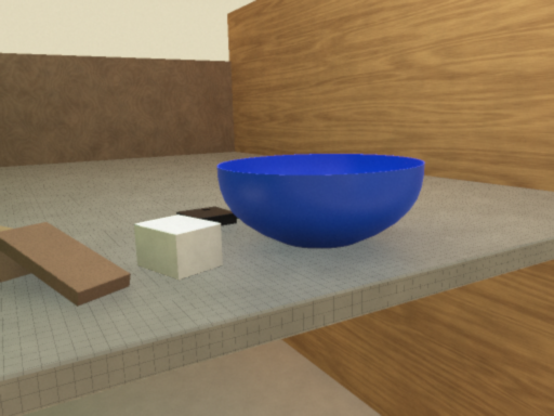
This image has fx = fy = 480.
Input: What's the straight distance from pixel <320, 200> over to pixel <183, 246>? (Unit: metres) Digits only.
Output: 0.14
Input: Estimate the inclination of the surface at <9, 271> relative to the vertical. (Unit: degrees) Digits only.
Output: 0
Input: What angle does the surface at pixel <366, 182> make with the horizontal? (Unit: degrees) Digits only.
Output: 88
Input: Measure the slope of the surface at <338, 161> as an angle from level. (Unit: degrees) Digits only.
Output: 87
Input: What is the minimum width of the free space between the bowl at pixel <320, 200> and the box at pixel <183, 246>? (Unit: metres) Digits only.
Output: 0.04
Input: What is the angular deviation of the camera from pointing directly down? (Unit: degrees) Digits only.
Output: 79
